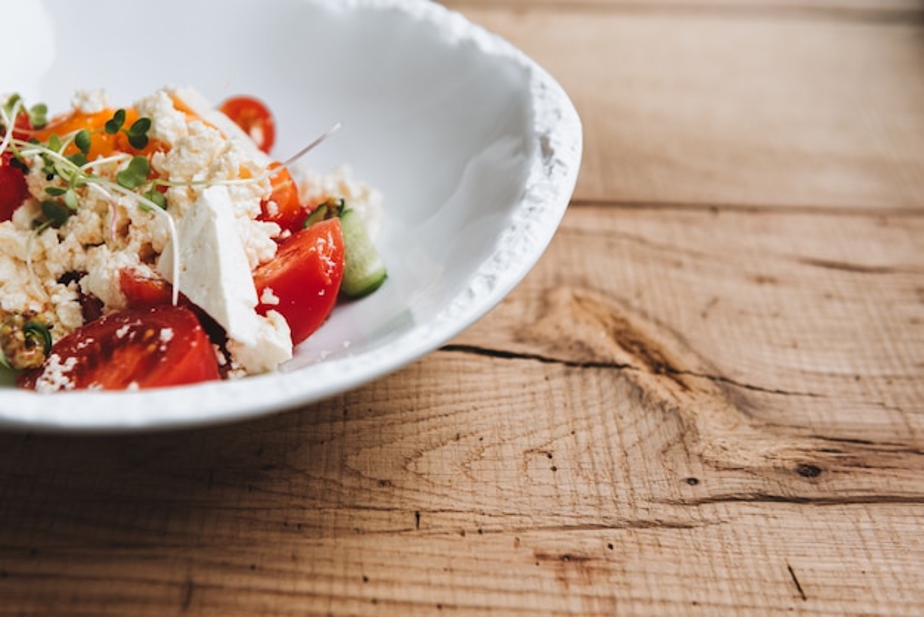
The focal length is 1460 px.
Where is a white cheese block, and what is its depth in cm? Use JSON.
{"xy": [225, 282], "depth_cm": 39.5}
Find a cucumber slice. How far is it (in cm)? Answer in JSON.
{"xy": [359, 259], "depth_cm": 45.1}
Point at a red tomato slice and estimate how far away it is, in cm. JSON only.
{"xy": [132, 352], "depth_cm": 38.8}
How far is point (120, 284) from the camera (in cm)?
40.7
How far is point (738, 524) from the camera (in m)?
0.410
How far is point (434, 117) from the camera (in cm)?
50.3
